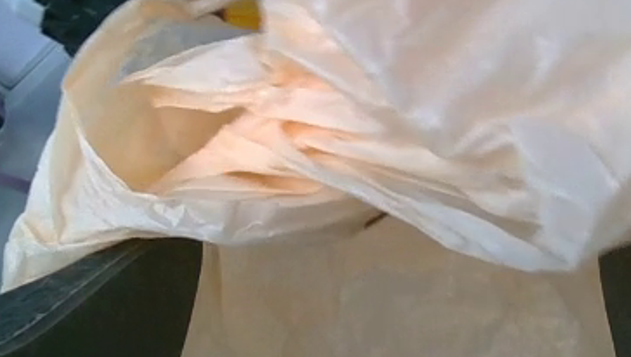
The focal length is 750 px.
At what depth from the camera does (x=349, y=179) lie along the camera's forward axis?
112 mm

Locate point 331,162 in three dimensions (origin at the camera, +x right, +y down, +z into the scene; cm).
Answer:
(0.3, -0.3, 11.3)

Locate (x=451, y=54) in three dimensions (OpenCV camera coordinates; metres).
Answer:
(0.020, -0.018, 0.108)

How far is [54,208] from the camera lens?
13.7cm

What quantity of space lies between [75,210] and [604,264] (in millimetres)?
97

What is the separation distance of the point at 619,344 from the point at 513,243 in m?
0.043

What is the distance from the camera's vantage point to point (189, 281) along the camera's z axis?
0.150m

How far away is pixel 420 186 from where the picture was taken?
110 mm

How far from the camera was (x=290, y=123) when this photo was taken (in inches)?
4.65

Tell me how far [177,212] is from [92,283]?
0.016 meters

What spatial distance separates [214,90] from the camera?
0.127 meters

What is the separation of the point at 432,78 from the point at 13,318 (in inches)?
2.50

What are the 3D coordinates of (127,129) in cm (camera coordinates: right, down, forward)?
(-3.2, -0.9, 13.5)

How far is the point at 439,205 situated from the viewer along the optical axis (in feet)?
0.350

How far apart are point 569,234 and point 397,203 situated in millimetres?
25

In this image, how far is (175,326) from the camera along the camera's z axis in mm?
144

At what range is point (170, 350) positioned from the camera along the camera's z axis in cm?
14.1

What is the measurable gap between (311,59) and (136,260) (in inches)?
1.69
